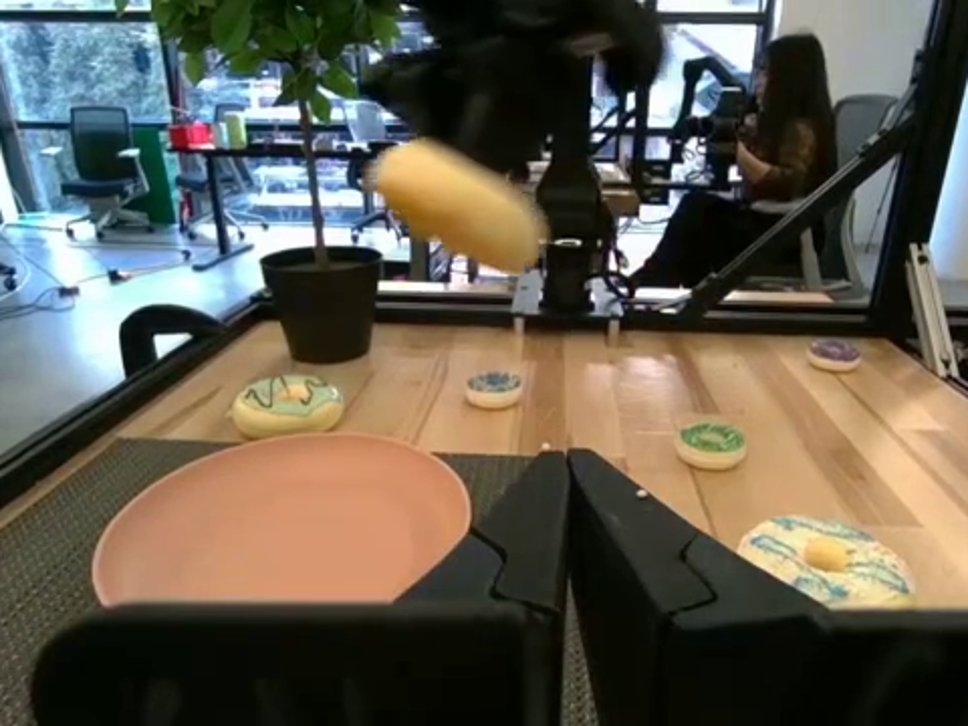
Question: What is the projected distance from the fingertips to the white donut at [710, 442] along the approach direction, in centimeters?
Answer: In the gripper's forward direction, the gap from the tips to the white donut at [710, 442] measures 32.8cm.

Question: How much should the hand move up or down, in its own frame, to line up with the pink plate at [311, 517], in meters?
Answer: The TCP, moving up or down in the tool frame to center on the pink plate at [311, 517], needs to go 0.162m down.

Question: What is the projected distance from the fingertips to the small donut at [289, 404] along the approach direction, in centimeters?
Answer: In the gripper's forward direction, the gap from the tips to the small donut at [289, 404] measures 35.5cm.

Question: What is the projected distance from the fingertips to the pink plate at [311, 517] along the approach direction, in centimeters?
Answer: In the gripper's forward direction, the gap from the tips to the pink plate at [311, 517] measures 24.1cm.

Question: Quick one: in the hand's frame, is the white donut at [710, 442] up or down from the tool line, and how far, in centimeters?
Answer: The gripper's vertical error to the white donut at [710, 442], expressed in its own frame, is 15.4cm down.

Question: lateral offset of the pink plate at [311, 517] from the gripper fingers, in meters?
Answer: The sideways correction needed to align the end effector with the pink plate at [311, 517] is 0.131m to the left.

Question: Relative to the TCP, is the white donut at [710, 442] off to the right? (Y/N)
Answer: Y

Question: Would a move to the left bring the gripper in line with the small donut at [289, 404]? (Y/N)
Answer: Y

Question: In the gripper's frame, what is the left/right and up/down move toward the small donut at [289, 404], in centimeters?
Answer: The alignment correction needed for the small donut at [289, 404] in gripper coordinates is 17.8cm to the left and 13.6cm down.

